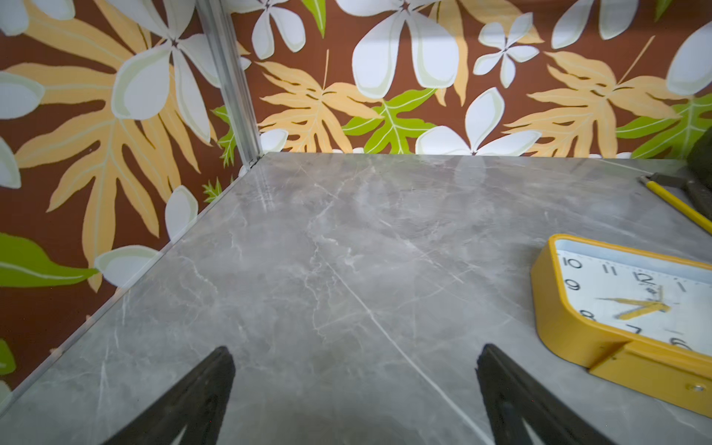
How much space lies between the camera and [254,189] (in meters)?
0.410

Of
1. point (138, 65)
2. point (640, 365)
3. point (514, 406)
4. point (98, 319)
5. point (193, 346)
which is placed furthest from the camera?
point (138, 65)

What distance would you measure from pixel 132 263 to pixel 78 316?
0.072m

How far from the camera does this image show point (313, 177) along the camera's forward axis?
0.434 meters

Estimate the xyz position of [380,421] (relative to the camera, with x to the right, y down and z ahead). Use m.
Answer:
(0.017, 0.124, 0.164)

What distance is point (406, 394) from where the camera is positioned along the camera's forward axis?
0.175m

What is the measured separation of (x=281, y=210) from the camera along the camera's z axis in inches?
14.22

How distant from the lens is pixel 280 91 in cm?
49.7

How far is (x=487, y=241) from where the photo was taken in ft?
0.956

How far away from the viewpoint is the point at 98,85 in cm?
27.6

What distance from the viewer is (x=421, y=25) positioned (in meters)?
0.411

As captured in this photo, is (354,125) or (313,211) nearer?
(313,211)

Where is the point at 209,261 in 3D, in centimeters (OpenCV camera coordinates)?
(-16.7, 4.5, 28.7)

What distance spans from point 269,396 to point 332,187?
28.2cm

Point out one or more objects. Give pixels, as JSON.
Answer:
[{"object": "yellow pencil", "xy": [678, 205]}]

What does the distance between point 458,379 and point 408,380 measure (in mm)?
36

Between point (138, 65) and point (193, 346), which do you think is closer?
point (193, 346)

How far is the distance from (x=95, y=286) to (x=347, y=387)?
316mm
